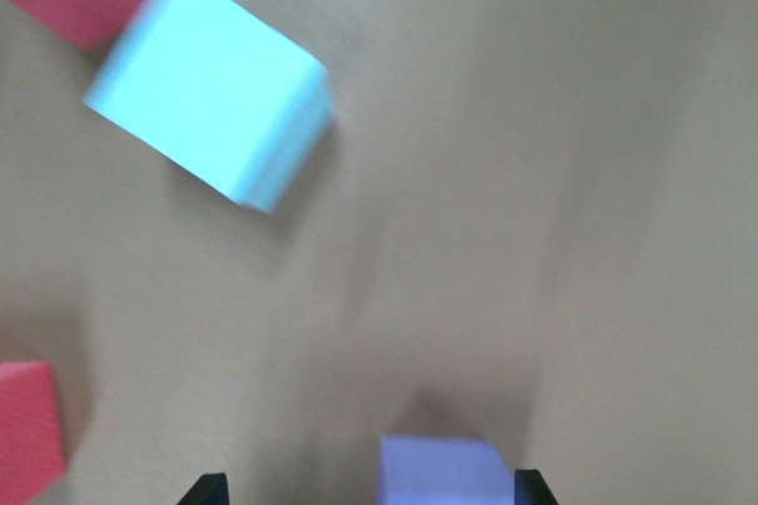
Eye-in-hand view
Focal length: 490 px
gap between jaw tips and the red block located at (x=31, y=450) (cm)? Tell me briefly.

16.5 cm in a straight line.

How far away along the pointing direction is the light blue block located at (x=227, y=97) from the gripper fingertips (cm)? Tell me briefly.

2.4 cm forward.

Relative to the gripper's current aim, how far over and up or down is the light blue block located at (x=227, y=97) (cm)? Answer in a sentence.

Slide 5.2 cm to the left and 13.1 cm up.

